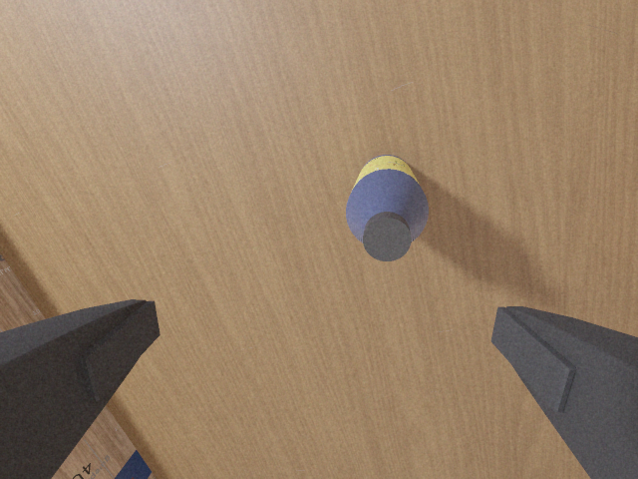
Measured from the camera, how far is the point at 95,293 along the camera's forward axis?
0.540m

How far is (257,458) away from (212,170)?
2.043 feet

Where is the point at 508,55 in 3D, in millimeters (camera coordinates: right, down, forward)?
(189, -183, 286)

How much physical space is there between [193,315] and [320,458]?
1.286 ft

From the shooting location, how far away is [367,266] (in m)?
0.404

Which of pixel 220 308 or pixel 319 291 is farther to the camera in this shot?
pixel 220 308

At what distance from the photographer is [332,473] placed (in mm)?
596

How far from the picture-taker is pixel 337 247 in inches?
15.85

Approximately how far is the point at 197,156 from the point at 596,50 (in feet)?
1.478

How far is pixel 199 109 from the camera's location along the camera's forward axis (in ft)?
1.212

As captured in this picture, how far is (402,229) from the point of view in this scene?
0.176 meters

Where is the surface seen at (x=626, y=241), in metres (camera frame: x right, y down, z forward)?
(0.349, 0.003, 0.326)

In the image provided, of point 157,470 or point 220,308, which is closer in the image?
point 220,308

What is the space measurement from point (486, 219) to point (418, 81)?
0.179 metres

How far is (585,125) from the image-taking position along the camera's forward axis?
0.965ft

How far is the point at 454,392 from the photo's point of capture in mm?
455

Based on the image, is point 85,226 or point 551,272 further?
point 85,226

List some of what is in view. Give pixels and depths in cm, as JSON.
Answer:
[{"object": "bottle", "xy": [387, 198], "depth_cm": 20.3}]
